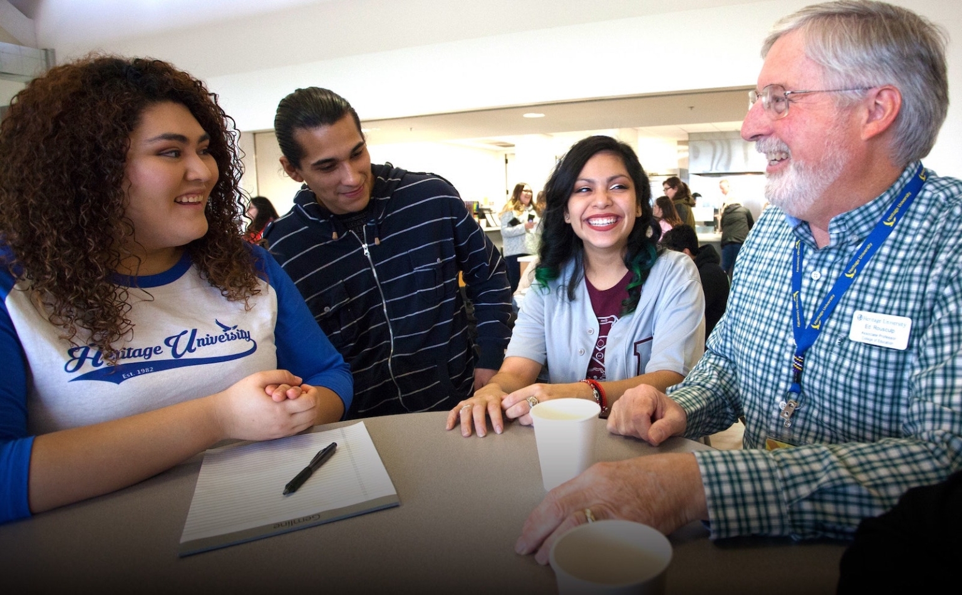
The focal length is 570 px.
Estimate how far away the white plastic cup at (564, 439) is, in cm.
90.5
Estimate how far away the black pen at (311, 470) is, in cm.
101.2
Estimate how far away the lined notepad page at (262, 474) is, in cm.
97.7
